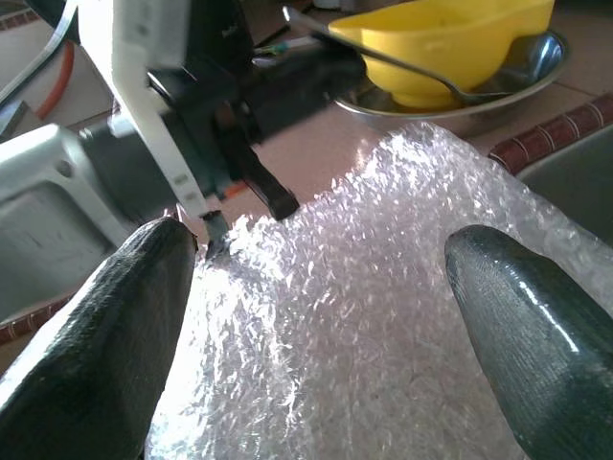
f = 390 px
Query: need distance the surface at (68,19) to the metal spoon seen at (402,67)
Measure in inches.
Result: around 6.9 inches
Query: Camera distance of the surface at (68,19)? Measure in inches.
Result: around 6.4 inches
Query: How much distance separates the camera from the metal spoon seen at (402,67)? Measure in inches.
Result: around 9.2 inches
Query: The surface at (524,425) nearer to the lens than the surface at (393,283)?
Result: yes
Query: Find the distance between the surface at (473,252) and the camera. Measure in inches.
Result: around 3.4 inches
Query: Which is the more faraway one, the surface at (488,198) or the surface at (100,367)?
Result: the surface at (488,198)
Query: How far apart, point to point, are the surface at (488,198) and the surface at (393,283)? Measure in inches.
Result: around 2.1 inches
